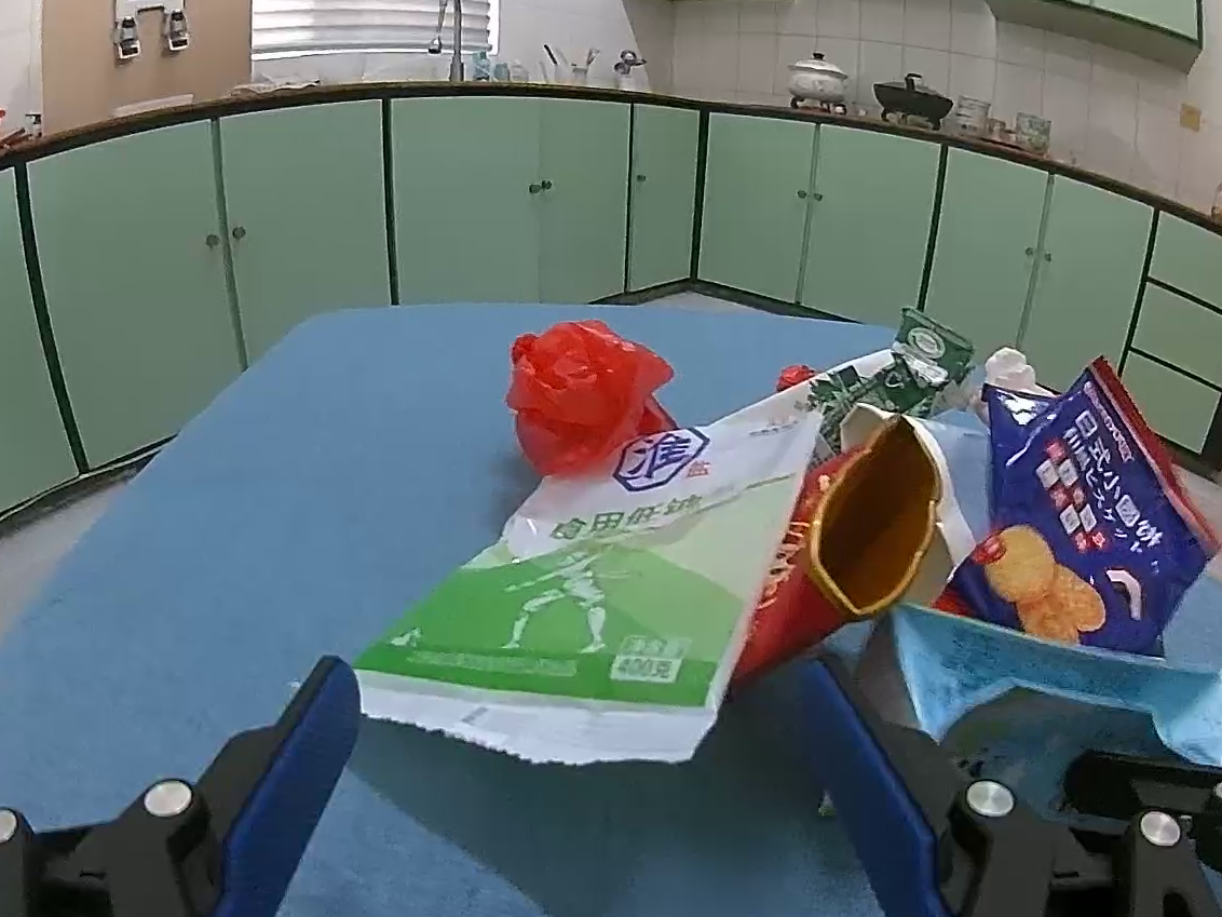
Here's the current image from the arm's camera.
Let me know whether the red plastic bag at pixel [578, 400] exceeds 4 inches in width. No
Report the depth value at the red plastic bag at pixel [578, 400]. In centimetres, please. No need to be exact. It's roughly 24 centimetres from the lens.
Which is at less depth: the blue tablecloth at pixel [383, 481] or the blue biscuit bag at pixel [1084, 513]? The blue biscuit bag is the nearer one.
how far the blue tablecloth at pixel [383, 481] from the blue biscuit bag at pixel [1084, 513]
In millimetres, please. roughly 283 millimetres
